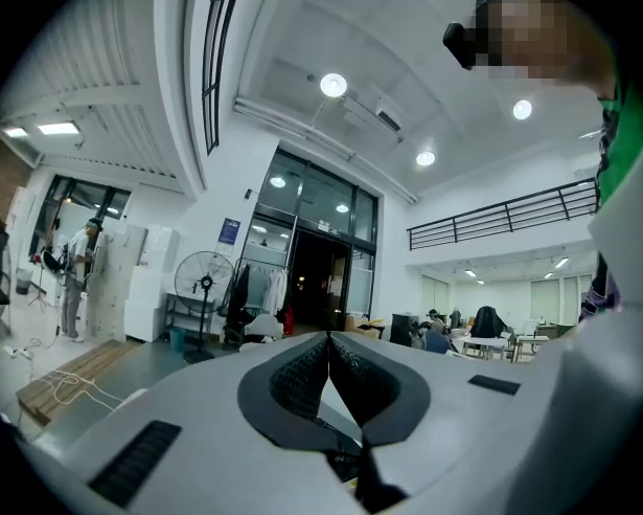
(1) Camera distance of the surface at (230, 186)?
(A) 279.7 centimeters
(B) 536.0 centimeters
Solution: (A)
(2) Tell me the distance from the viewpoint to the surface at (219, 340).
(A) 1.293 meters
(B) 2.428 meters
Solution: (B)
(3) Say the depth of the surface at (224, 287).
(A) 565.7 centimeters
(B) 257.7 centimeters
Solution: (B)
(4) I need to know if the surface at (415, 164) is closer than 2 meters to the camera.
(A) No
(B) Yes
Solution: (A)
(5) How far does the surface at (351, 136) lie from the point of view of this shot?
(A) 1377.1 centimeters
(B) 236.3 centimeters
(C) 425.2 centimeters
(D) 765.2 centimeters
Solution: (C)
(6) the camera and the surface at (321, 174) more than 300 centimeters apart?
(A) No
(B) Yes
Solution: (B)
